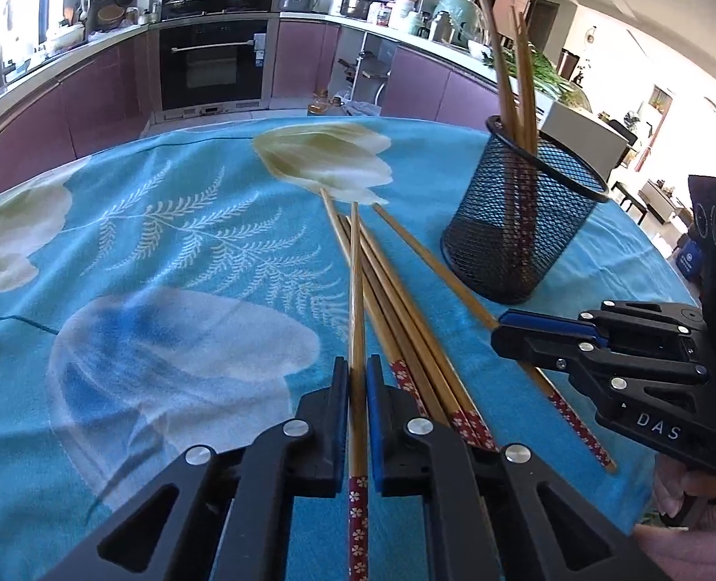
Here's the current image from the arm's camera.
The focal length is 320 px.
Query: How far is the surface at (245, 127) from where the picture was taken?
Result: 251 mm
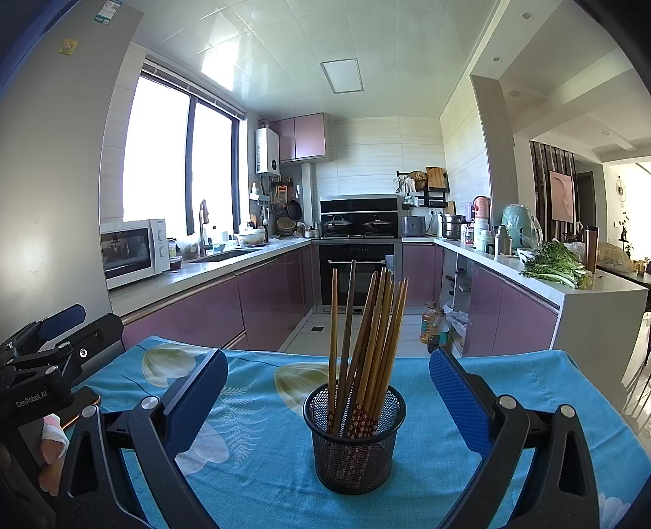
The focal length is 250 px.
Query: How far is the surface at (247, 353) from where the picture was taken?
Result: 435 mm
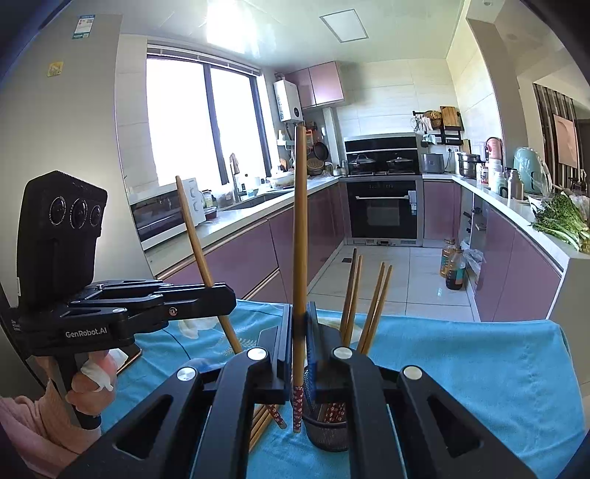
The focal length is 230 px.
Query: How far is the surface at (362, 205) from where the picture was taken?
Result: 2304 mm
